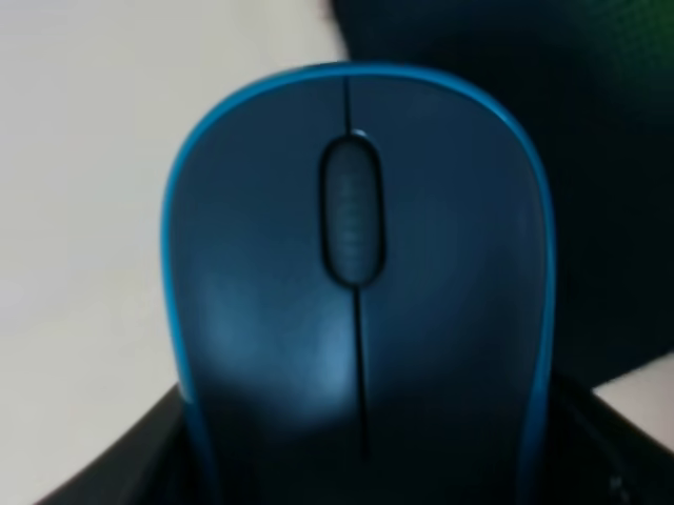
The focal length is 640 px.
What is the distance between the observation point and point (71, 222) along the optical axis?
212mm

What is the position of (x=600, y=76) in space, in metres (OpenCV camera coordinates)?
(0.081, -0.053, 0.198)

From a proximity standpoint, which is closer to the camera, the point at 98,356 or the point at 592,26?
the point at 592,26

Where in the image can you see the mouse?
(354, 285)

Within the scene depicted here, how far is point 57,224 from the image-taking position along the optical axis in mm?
212

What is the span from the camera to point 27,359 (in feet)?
0.717

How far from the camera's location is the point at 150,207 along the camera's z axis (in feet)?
0.699

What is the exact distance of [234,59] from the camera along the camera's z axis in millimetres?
205

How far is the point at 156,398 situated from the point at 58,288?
0.163ft

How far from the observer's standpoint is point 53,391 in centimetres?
22.1

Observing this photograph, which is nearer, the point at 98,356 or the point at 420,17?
the point at 420,17

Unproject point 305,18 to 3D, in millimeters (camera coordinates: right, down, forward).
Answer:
(-9, -73, 203)

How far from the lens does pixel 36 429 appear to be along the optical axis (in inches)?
8.78

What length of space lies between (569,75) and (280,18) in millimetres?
91

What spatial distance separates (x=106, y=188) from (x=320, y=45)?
0.084 m

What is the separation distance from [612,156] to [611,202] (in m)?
0.015

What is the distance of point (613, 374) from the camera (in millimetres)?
222
